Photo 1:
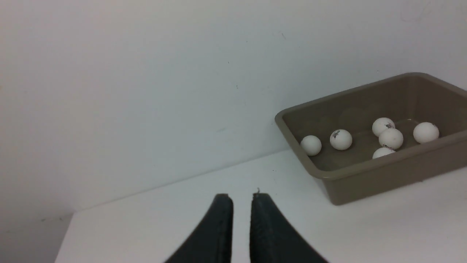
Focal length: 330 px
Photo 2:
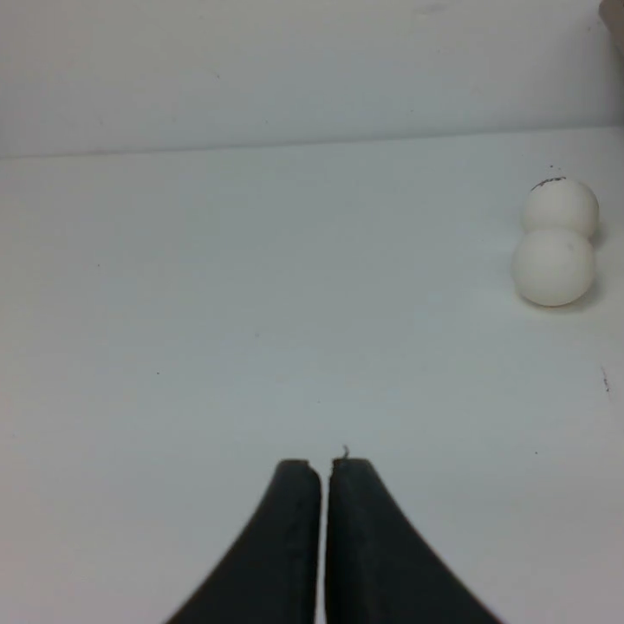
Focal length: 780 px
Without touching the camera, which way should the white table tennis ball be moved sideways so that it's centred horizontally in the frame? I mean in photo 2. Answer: Left.
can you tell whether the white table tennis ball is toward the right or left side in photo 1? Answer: Right.
